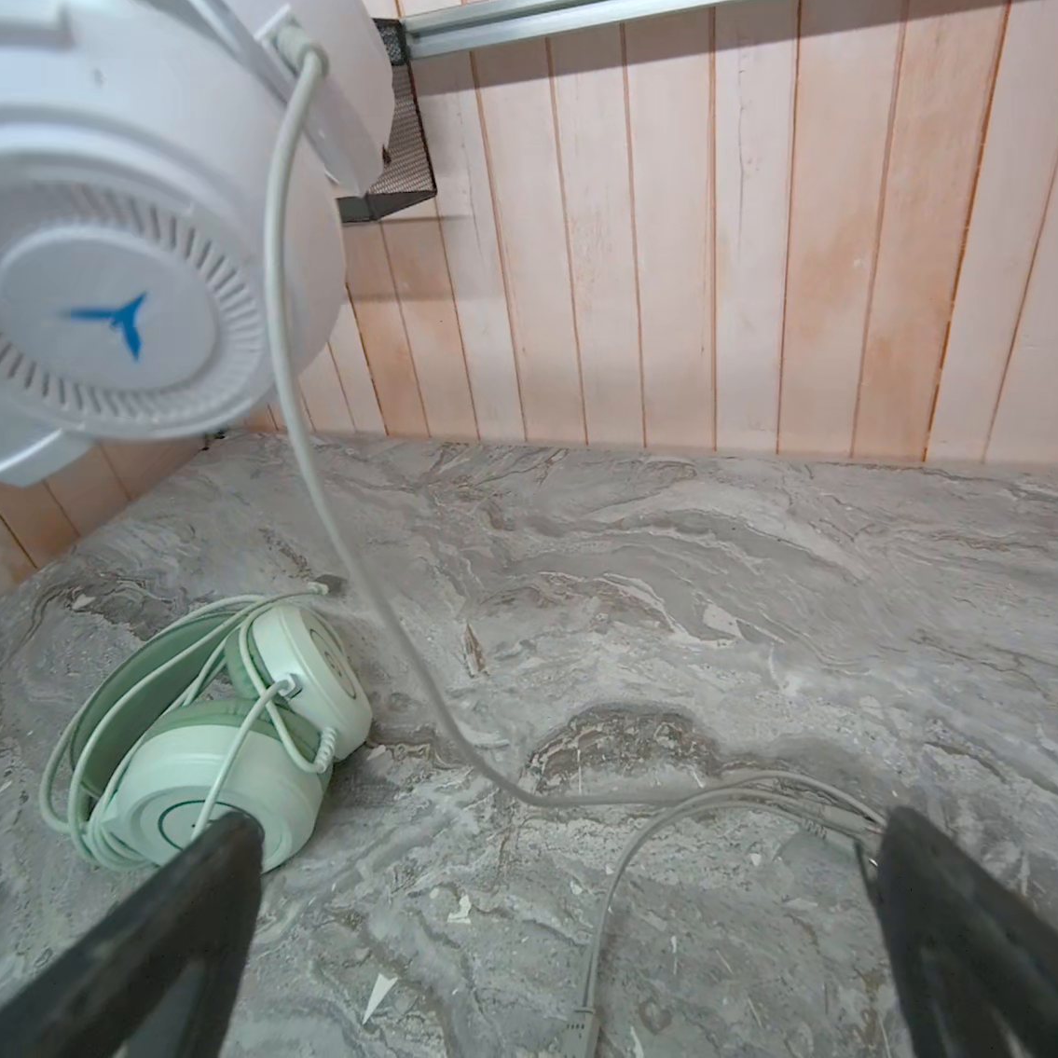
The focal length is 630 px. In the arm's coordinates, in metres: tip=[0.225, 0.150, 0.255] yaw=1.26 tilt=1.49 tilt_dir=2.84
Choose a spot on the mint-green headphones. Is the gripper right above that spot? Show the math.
Mint-green headphones: pixel (169, 757)
Going straight down, the gripper lands: below the picture
Offset right in the picture ≈ -0.220 m
Offset up in the picture ≈ 0.149 m
Picture right, in the arm's axes = (cos(yaw), sin(yaw)) = (cos(1.26), sin(1.26)) = (0.306, 0.952)
Picture up, in the arm's axes = (-sin(yaw), cos(yaw)) = (-0.952, 0.306)
Move = offset right · picture right + offset up · picture up = -0.220 · (0.306, 0.952) + 0.149 · (-0.952, 0.306) = (-0.209, -0.164) m
Target = tip + move = (0.225, 0.150) + (-0.209, -0.164) = (0.016, -0.014) m
Distance to move = √((-0.209)² + (-0.164)²) = 0.266 m
Lined up (within 0.02 m)? 0.266 ≥ 0.02, so no
